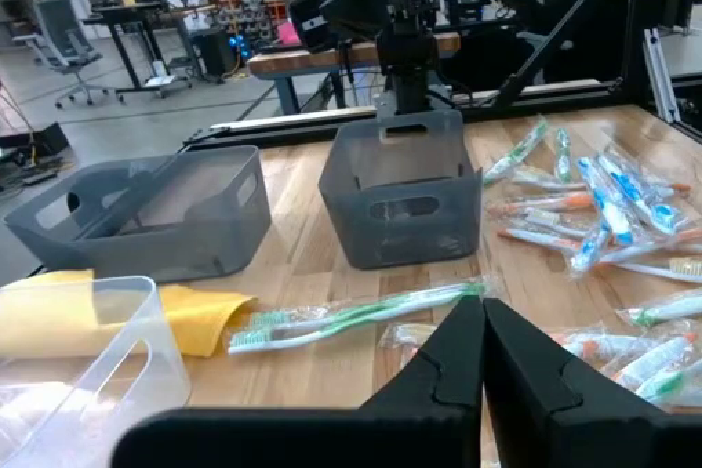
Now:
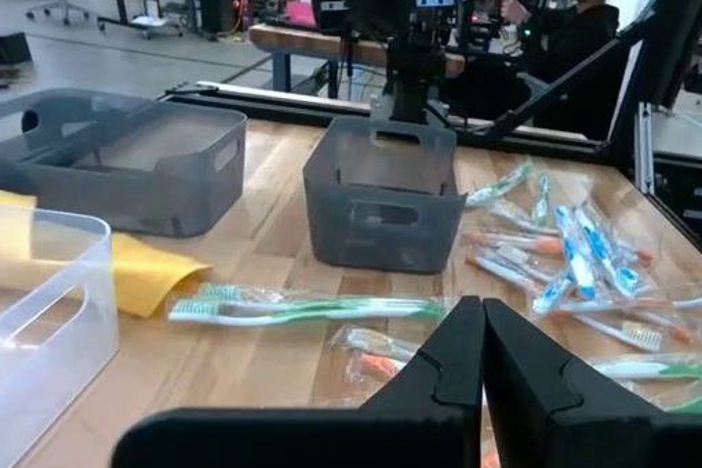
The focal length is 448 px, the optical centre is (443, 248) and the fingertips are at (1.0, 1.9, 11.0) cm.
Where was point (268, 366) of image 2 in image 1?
[327, 378]
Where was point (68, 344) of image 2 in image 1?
[145, 394]
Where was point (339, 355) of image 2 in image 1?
[391, 354]
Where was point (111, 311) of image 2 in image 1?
[175, 357]
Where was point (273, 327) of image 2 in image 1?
[324, 341]
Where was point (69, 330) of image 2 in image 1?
[143, 382]
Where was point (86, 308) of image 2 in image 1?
[152, 360]
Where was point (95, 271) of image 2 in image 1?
[152, 324]
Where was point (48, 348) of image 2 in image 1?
[129, 401]
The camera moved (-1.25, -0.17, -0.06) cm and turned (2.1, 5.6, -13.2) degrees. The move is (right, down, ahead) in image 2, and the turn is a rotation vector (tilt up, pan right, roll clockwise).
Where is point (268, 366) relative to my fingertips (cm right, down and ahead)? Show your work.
Same point in image 1: (327, 378)
Lens distortion: small
Corrected for the turn = (327, 378) rotated by (-2.1, -5.6, 13.2) degrees = (248, 364)
Parallax in x = 248 - 268 = -20 px
Pixels from centre = 248 - 443 = -195 px
Depth = (focal length * move right - pixels from centre * move ahead) / parallax = (448 * (-1.25) - (-195) * (-0.06)) / (-20) = (-560 - 11.7) / (-20) = -571.7 / (-20) = 28.6 cm
Right of the camera = (x - centre x) * depth / focal length = (268 - 443) * 28.6 / 448 = -11.2 cm
Down from the camera = (y - centre y) * depth / focal length = (366 - 248) * 28.6 / 448 = 7.5 cm
From the fingertips = (right, down, depth) - fingertips = (-11.2, 7.5, 28.6) - (1.0, 1.9, 11.0) = (-12.2, 5.6, 17.6) cm
Between the fingers? no
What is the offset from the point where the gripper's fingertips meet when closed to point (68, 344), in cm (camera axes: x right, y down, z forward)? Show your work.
Same point in image 1: (145, 394)
Lens distortion: small
Corrected for the turn = (145, 394) rotated by (-2.1, -5.6, 13.2) degrees = (43, 340)
Parallax in x = 43 - 68 = -25 px
Pixels from centre = 43 - 443 = -400 px
Depth = (focal length * move right - pixels from centre * move ahead) / parallax = (448 * (-1.25) - (-400) * (-0.06)) / (-25) = (-560 - 24) / (-25) = -584 / (-25) = 23.4 cm
Right of the camera ≈ -19.9 cm
Down from the camera ≈ 5.1 cm
From the fingertips = (right, down, depth) - fingertips = (-19.9, 5.1, 23.4) - (1.0, 1.9, 11.0) = (-20.9, 3.2, 12.4) cm
Between the fingers? no
